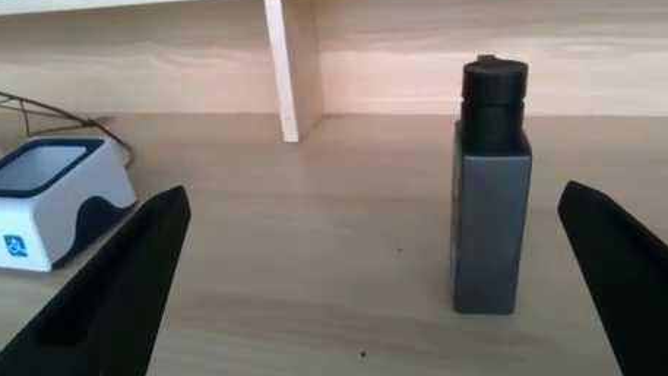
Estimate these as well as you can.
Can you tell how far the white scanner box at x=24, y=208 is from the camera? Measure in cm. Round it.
34
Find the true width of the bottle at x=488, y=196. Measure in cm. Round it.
4
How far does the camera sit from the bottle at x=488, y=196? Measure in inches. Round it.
9
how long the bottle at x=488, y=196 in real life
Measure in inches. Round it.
6
